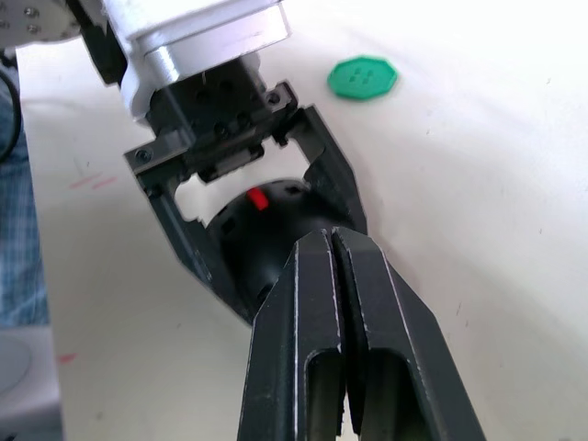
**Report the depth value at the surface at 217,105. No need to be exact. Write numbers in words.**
fifteen centimetres

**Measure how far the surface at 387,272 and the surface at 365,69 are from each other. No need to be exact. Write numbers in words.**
twenty-four centimetres

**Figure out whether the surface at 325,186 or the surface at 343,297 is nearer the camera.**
the surface at 343,297

